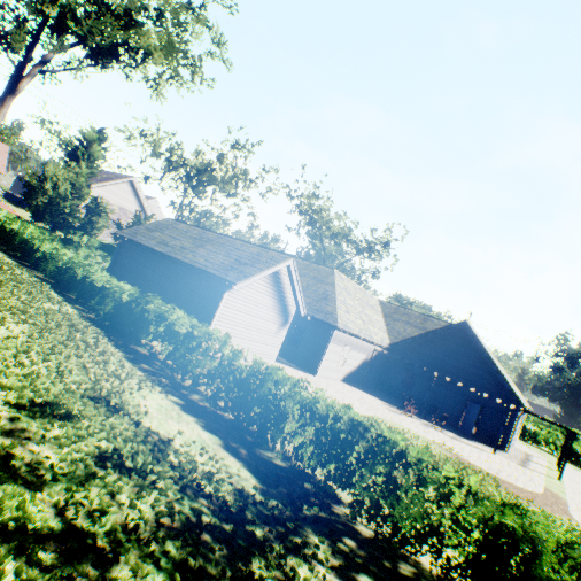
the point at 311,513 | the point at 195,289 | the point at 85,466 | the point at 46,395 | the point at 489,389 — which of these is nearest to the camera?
the point at 85,466

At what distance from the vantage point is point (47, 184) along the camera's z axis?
28230mm

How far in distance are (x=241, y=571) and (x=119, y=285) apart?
13.7 metres

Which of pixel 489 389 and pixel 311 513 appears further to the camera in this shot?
pixel 489 389

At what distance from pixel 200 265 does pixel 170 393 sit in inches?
328

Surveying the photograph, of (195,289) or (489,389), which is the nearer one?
(195,289)

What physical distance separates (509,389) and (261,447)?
2322 cm

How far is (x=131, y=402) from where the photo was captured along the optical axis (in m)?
7.99

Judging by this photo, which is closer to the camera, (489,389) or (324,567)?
(324,567)

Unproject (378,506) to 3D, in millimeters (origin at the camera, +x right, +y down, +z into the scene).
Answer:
(1672, 4088, 7157)

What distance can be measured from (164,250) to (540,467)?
28181mm

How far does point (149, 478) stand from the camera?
531 cm

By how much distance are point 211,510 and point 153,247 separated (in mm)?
16385

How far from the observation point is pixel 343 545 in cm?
652

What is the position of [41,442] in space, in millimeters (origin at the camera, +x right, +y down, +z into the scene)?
(-3208, 1958, 4900)

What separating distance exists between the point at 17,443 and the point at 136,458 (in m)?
1.48

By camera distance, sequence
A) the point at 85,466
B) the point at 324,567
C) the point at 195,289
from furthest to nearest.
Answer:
the point at 195,289 > the point at 324,567 > the point at 85,466

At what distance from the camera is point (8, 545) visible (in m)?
3.28

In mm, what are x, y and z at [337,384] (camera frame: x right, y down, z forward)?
(3074, 6101, 24398)

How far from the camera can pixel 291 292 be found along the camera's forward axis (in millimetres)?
19280

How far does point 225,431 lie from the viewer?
911 centimetres

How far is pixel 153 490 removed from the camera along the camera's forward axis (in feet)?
16.4

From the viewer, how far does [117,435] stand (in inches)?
233
